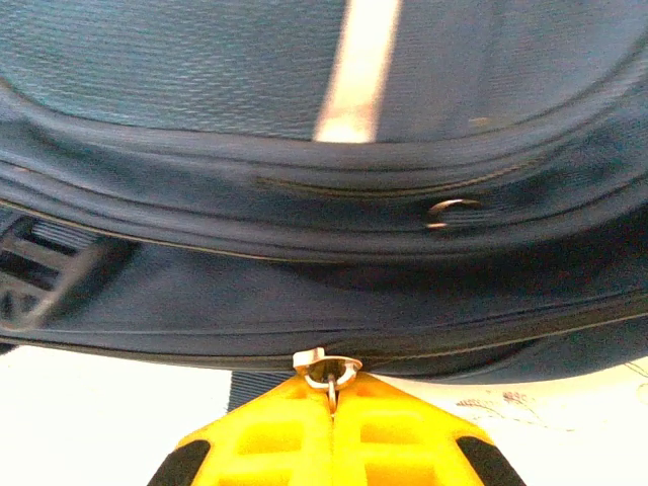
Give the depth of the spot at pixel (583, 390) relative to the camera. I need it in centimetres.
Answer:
14.3 centimetres
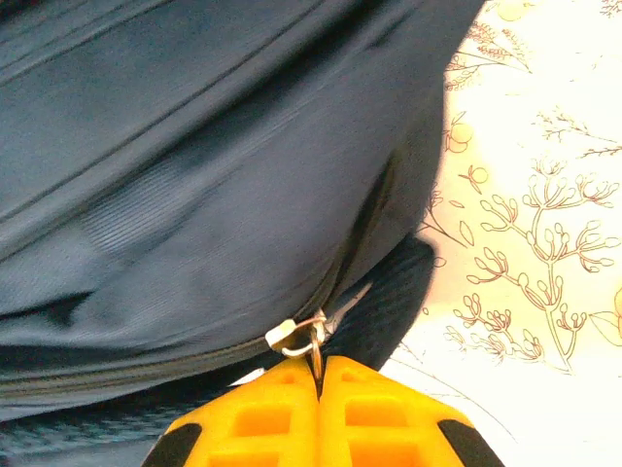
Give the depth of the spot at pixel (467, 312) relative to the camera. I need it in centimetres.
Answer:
16.0 centimetres
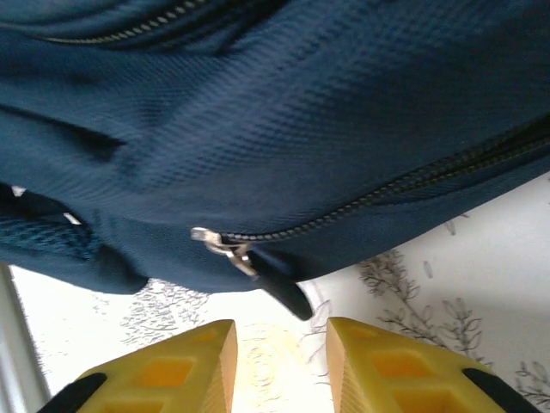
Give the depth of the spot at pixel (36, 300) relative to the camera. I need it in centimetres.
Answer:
20.8 centimetres
